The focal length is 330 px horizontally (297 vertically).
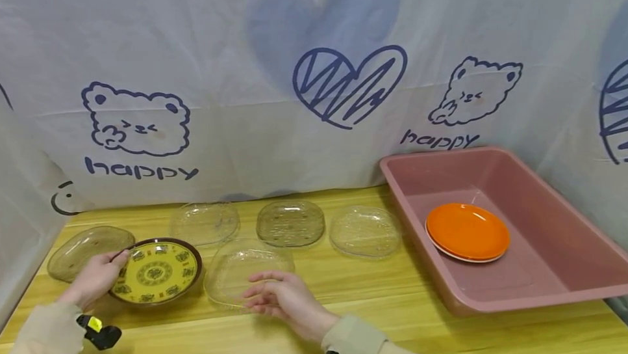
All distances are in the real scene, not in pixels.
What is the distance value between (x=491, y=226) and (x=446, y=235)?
0.282 ft

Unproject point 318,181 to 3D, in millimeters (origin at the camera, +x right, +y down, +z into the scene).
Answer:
(10, 12, 738)

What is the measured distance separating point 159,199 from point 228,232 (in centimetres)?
18.1

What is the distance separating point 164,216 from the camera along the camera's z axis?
71.5 centimetres

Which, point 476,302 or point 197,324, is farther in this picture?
point 197,324

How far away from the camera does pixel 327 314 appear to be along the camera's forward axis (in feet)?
1.353

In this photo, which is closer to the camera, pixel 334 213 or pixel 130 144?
pixel 130 144

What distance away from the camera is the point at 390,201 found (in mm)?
757

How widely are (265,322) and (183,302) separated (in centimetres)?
15.1

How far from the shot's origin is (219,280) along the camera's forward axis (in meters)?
0.582

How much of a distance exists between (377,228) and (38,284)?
663 millimetres

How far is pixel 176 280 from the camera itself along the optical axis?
0.535 metres

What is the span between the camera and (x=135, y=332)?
0.499 m

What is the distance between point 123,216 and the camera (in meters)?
0.712

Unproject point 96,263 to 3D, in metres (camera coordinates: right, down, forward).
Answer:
(-0.338, 0.149, 0.488)

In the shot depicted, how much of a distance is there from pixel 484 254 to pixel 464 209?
9.9cm

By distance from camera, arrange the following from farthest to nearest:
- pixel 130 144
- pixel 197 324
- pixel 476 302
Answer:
pixel 130 144 > pixel 197 324 > pixel 476 302

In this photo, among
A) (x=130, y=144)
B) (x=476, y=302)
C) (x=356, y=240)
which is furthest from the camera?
(x=356, y=240)

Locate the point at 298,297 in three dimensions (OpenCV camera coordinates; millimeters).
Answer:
(-21, 176, 422)

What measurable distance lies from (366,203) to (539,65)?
0.437m

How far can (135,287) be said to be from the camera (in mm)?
511

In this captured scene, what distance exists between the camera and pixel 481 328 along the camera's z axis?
0.521 metres
